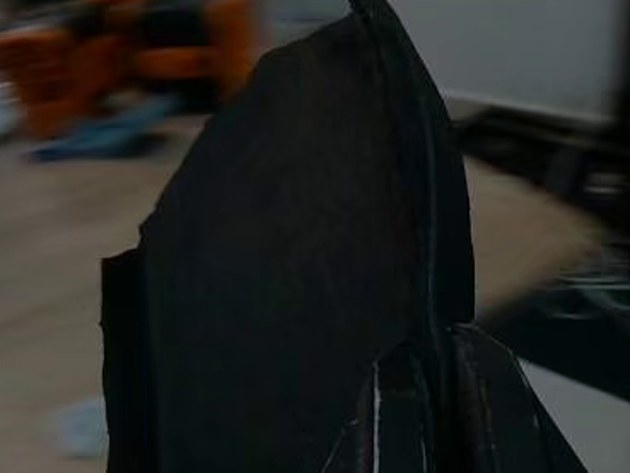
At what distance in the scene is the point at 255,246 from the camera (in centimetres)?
14.9

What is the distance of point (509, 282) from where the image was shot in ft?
1.108

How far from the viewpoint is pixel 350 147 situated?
0.463ft

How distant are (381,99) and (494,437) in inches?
3.27

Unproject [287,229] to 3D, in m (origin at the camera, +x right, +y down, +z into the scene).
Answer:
(-0.006, -0.002, 0.145)

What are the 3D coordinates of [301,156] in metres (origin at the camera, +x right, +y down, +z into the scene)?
(-0.003, -0.017, 0.149)

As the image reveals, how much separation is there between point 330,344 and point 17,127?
0.560m

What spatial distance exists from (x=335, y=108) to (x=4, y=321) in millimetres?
294

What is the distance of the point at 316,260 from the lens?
0.454 feet

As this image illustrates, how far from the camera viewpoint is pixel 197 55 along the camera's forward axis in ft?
1.908

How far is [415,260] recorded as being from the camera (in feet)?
0.399

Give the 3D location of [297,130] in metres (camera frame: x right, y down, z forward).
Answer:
(-0.004, -0.023, 0.152)

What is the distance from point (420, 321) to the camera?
0.111 meters

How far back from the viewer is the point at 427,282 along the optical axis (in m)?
0.113

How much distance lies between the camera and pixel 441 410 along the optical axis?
0.087 m

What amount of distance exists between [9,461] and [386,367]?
248 millimetres

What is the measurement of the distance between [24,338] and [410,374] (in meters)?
0.318
